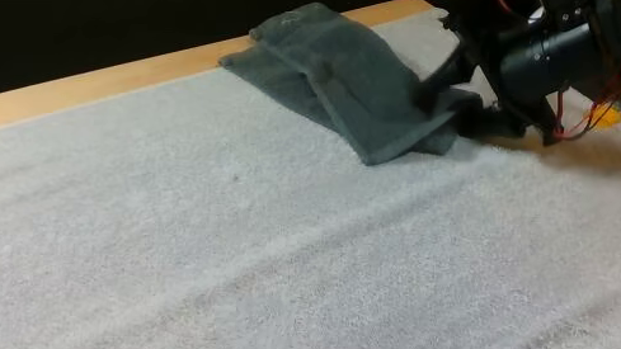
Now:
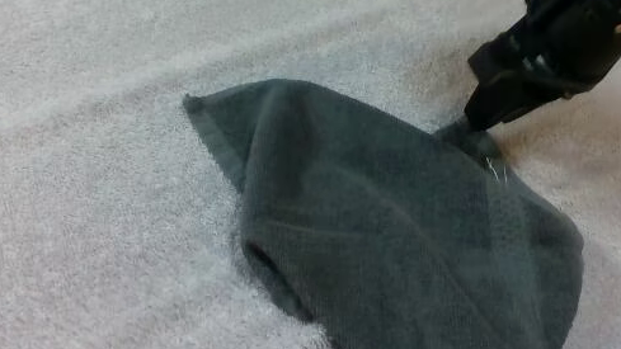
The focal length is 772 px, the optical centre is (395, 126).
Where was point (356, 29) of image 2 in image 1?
[438, 202]
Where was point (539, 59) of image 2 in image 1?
moved
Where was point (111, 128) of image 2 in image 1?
[213, 319]
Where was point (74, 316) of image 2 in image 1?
out of view
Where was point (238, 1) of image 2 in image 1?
[325, 183]
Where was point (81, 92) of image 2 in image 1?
[186, 284]
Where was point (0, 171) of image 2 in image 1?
out of view
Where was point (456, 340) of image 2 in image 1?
out of view
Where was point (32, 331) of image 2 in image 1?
out of view
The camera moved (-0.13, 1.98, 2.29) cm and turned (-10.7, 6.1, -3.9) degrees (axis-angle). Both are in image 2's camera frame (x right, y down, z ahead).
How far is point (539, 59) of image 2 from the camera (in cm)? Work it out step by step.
Match in image 1: it moved, so can't triangulate
Estimated depth ≈ 45.7 cm
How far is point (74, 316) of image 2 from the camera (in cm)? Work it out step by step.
Match in image 1: out of view, so can't triangulate
Estimated depth ≈ 39.6 cm
